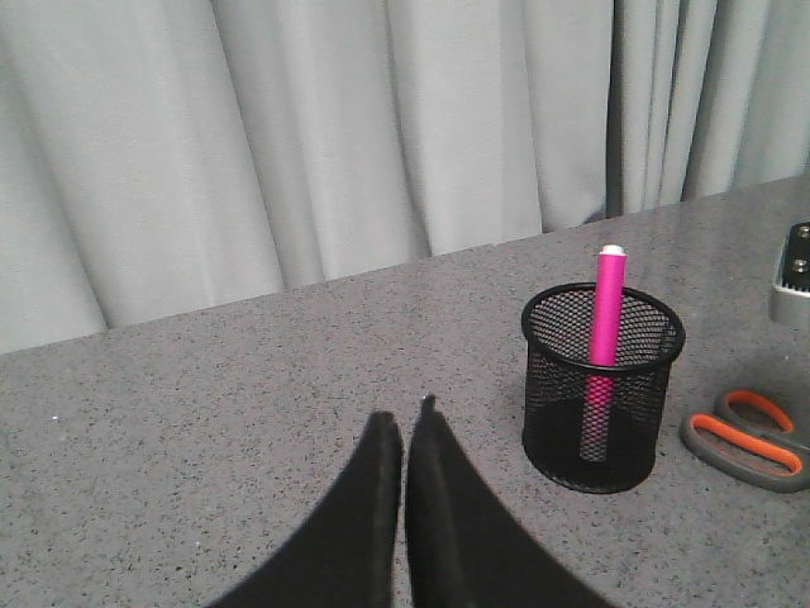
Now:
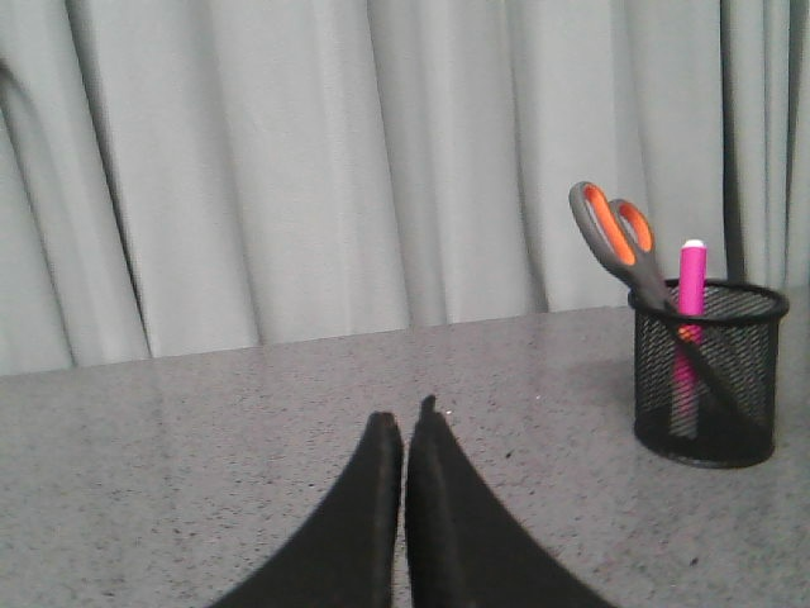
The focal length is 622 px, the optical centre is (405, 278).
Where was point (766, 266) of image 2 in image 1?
[643, 184]
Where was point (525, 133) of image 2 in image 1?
[399, 59]
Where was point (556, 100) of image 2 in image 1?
[433, 22]
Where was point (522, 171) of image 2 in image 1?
[397, 102]
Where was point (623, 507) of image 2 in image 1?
hidden
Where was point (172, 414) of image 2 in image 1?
[5, 459]
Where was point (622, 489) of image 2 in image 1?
hidden
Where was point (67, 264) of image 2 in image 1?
out of view
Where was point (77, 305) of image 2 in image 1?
out of view
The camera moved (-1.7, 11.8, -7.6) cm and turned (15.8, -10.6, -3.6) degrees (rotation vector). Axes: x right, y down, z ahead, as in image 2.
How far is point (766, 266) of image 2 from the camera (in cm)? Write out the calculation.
Same point in image 1: (643, 184)
Lens distortion: small
With the camera's turn undone = (643, 184) rotated by (-15.8, 10.6, 3.6) degrees = (788, 377)
Shift in y = 377 - 266 = 111 px
Pixels from centre = 377 - 278 = 99 px
Depth = (focal length * move down - pixels from centre * move ahead) / shift = (622 * 11.8 - 99 * (-7.6)) / 111 = (7339.6 - (-752.4)) / 111 = 8092 / 111 = 72.9 cm
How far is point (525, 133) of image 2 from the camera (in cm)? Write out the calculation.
Same point in image 1: (399, 59)
Lens distortion: small
With the camera's turn undone = (399, 59) rotated by (-15.8, 10.6, 3.6) degrees = (521, 241)
Shift in y = 241 - 133 = 108 px
Pixels from centre = 241 - 278 = -37 px
Depth = (focal length * move down - pixels from centre * move ahead) / shift = (622 * 11.8 - (-37) * (-7.6)) / 108 = (7339.6 - 281.2) / 108 = 7058.4 / 108 = 65.4 cm
